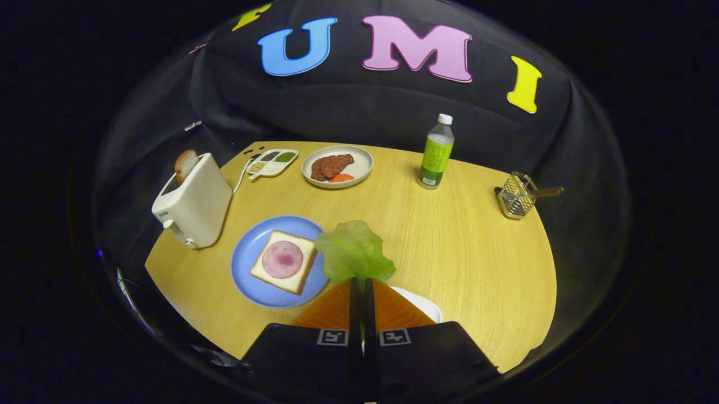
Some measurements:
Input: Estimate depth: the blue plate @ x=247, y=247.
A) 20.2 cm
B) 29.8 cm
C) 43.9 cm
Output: B)
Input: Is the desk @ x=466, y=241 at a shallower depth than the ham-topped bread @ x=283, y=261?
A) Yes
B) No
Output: B)
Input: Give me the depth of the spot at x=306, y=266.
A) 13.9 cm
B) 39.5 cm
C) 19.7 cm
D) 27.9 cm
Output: D)
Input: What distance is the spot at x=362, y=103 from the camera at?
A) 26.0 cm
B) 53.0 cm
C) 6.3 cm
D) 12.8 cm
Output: B)
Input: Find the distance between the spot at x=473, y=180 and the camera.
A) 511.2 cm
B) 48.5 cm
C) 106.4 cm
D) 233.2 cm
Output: B)
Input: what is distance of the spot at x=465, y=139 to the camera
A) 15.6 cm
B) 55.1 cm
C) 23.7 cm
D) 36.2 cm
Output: B)
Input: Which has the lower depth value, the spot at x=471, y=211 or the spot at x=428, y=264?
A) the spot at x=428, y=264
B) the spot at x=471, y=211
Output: A)
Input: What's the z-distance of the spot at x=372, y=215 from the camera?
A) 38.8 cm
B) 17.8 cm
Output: A)
